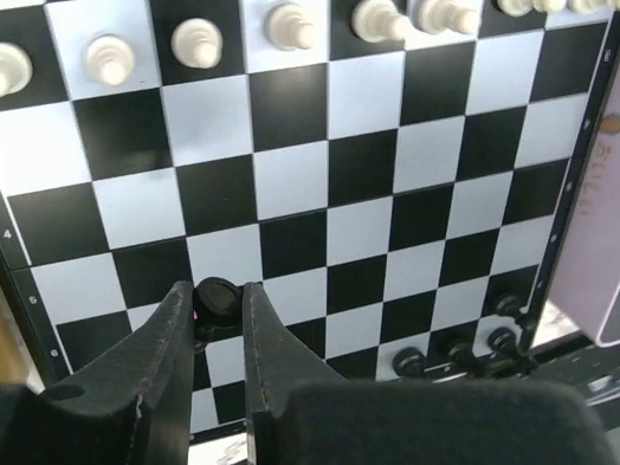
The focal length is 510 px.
What's the straight distance from the surface at (509, 202) over to the surface at (551, 244)?
1: 4.8 centimeters
2: 2.3 centimeters
=> 1
Please tell me whether the surface at (509, 336) or the surface at (422, 90) is farther from the camera.
1: the surface at (509, 336)
2: the surface at (422, 90)
=> 1
Find the depth of the surface at (294, 220).
1: 40.0 centimeters
2: 22.6 centimeters
3: 70.9 centimeters
=> 2
Tell me the distance from the viewpoint to the surface at (551, 244).
1: 29.5 centimeters
2: 18.3 centimeters
=> 1
Does the surface at (509, 202) fall at a range of less than 20 centimeters from the camera?
1: No
2: Yes
=> 1
How far does the surface at (502, 45) lie from the point of view of this shot?
1: 10.9 centimeters
2: 5.5 centimeters
3: 43.0 centimeters
4: 21.7 centimeters
=> 4
please estimate depth for the surface at (518, 360)
1: 18.5 centimeters
2: 58.7 centimeters
3: 32.9 centimeters
=> 3
